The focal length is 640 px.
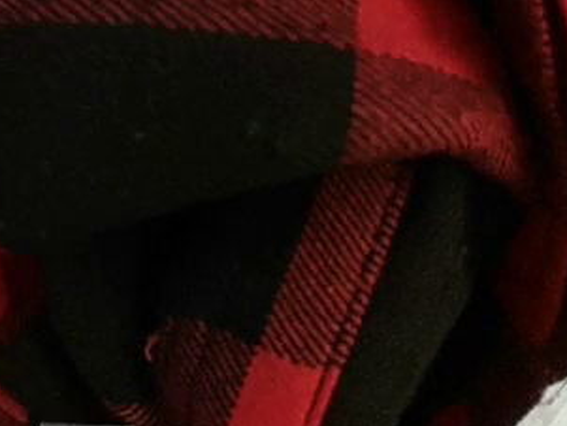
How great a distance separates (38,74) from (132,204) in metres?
0.017

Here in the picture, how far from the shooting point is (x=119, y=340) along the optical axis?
8.2 centimetres

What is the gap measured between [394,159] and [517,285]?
0.027 metres

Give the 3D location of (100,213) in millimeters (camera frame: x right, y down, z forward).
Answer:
(-19, 0, 66)

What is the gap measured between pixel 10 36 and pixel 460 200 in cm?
5.2

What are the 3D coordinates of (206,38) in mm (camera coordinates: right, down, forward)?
(-8, -17, 61)

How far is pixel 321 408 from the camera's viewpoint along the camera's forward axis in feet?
0.222

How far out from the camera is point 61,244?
70 mm

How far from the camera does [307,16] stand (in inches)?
2.42

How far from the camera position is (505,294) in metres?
0.079

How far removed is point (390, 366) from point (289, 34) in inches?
1.48

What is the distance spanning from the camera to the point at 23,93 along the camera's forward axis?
61mm

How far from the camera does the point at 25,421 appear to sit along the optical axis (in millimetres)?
109

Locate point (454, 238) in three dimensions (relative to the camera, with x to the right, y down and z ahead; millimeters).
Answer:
(19, 3, 70)

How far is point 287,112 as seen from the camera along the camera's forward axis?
62mm

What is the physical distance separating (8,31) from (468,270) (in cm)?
5.9

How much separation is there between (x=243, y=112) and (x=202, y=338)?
0.027 metres

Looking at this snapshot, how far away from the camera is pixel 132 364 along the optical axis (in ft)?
0.276
